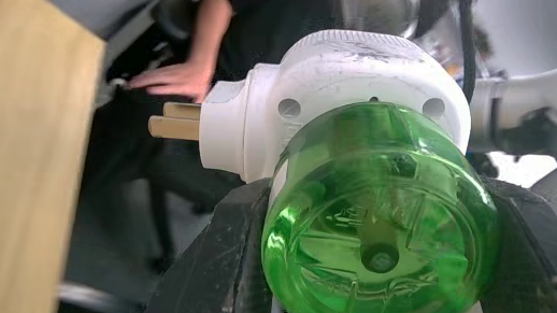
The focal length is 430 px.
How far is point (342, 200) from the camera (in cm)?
7.2
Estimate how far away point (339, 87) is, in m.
0.101
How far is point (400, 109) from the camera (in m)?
0.090
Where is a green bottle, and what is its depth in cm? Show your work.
Pixel: (380, 240)
Edges: (266, 223), (497, 223)
Span in the image = 497 − 266 = 231 px
Physical span ≈ 4.0 cm
Distance = focal length × physical span ÷ span in the image = 430 × 4.0 ÷ 231 = 7.4 cm
